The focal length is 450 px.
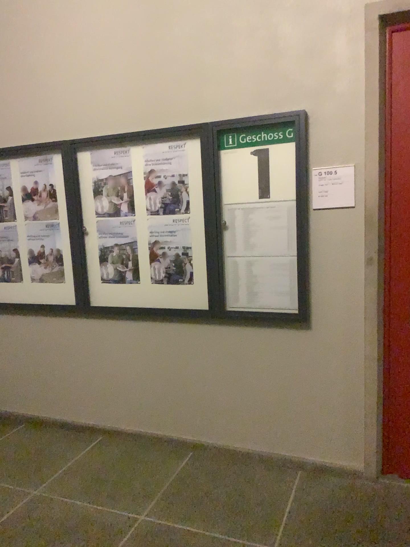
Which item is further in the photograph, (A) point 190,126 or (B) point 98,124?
(B) point 98,124

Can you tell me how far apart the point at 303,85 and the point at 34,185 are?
190 centimetres

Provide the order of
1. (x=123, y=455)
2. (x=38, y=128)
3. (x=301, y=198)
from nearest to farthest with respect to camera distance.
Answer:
(x=301, y=198) < (x=123, y=455) < (x=38, y=128)

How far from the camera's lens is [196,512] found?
7.41 ft

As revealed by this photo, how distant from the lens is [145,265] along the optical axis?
9.45ft

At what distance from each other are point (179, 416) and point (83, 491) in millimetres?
725

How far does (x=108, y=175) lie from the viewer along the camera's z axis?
2.88 metres

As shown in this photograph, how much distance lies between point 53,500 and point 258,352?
4.49 ft

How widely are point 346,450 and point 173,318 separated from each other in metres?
1.26

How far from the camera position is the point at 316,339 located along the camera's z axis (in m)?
2.53

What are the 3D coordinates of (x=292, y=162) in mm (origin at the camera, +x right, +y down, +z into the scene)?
(476, -565, 2439)

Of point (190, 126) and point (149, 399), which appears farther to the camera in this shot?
point (149, 399)

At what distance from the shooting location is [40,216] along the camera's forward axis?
10.3 ft

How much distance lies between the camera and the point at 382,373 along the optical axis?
7.87 ft

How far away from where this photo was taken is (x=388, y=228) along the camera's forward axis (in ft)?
7.43

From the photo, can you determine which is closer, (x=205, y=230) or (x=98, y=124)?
(x=205, y=230)

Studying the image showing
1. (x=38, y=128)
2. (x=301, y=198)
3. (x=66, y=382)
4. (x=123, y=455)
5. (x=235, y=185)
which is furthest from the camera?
(x=66, y=382)

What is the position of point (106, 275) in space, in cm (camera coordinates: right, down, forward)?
(-64, 5, 299)

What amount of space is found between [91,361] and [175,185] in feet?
4.46

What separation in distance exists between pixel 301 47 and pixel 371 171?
744 mm

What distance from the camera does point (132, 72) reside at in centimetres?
273

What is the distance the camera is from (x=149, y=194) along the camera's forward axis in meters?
2.80

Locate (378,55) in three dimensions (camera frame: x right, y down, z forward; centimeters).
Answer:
(87, -106, 226)
